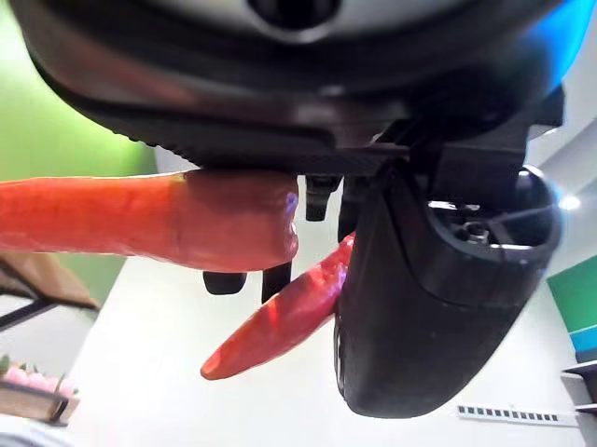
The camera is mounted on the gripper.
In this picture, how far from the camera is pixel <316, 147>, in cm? Maybe 6.3 cm.
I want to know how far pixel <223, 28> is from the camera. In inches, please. The depth is 1.6 in.
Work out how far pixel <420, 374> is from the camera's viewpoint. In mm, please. Around 63 mm.
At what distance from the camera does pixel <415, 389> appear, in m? 0.067 m from the camera.
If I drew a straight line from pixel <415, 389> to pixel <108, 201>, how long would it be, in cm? 11.0 cm
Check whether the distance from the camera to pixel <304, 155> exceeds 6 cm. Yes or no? Yes.
